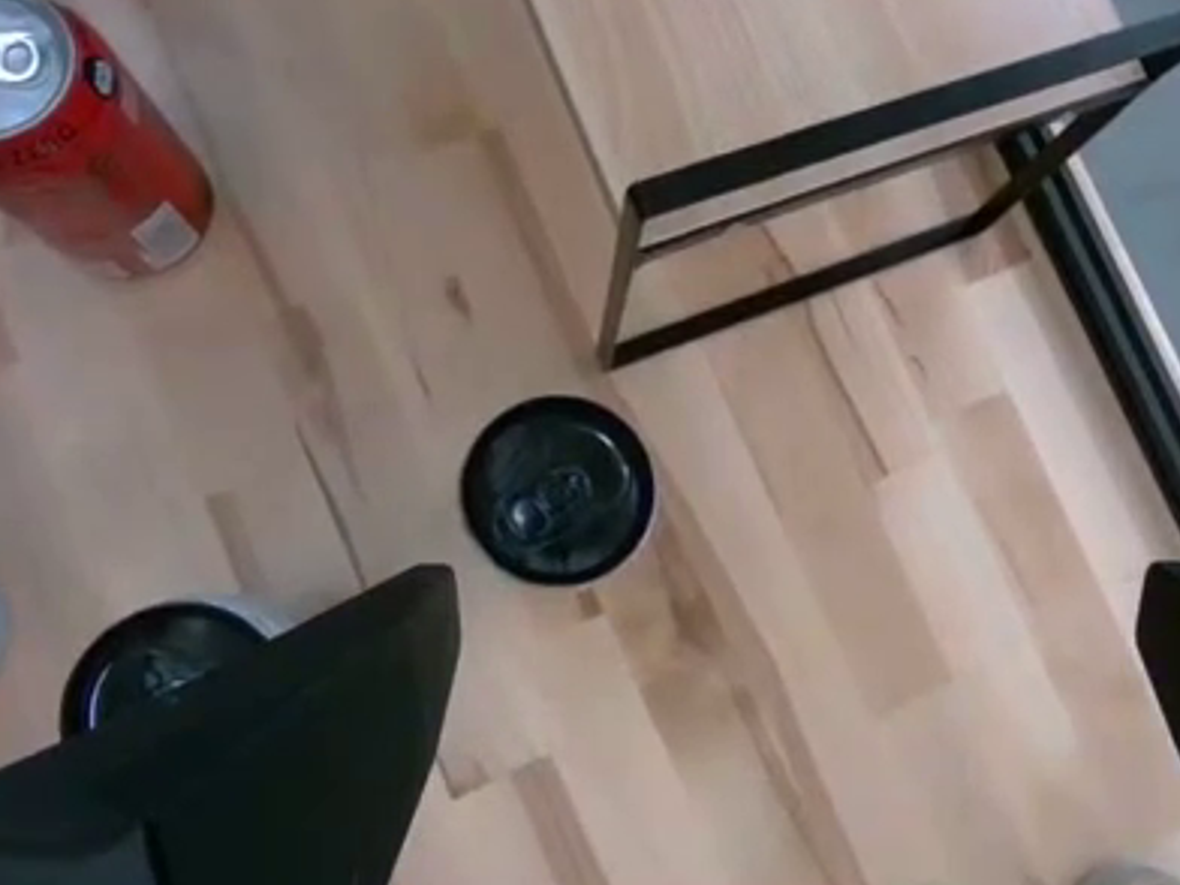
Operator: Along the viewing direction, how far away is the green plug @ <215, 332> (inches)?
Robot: green plug not visible
